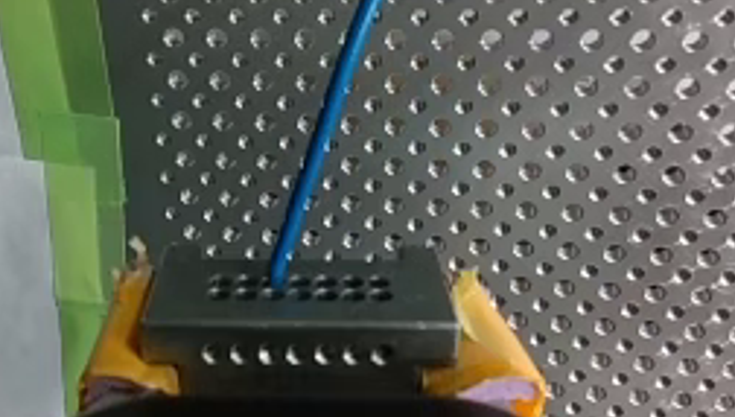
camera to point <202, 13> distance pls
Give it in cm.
38.0

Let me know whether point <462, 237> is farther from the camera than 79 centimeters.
no

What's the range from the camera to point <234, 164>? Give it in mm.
413

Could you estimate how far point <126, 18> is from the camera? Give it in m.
0.384

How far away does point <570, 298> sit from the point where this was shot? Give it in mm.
430

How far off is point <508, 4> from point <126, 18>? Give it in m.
0.167

